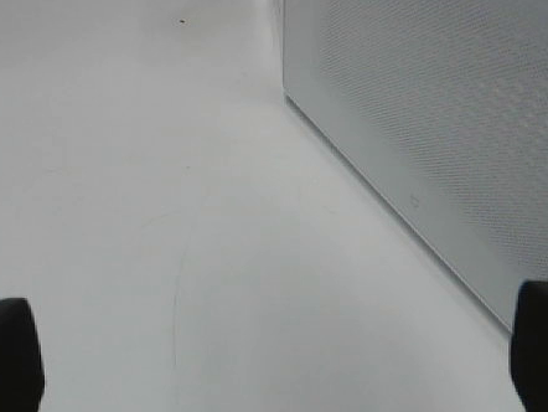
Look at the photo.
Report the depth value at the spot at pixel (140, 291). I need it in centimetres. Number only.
41.7

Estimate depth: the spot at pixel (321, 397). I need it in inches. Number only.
14.4

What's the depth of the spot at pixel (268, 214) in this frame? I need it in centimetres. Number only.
46.0

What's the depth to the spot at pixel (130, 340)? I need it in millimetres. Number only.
393

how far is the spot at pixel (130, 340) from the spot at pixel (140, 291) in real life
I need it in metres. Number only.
0.037

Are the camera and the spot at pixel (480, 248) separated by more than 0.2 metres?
yes

